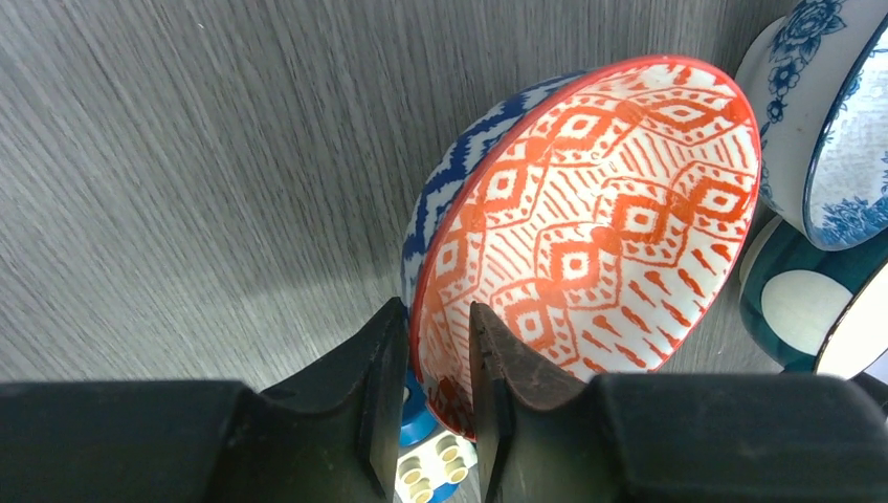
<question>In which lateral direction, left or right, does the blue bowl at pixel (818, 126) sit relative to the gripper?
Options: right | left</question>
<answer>right</answer>
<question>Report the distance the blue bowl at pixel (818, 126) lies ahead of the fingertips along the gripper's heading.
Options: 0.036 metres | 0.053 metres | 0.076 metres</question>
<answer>0.036 metres</answer>
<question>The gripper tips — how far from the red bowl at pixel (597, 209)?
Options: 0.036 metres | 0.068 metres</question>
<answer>0.068 metres</answer>
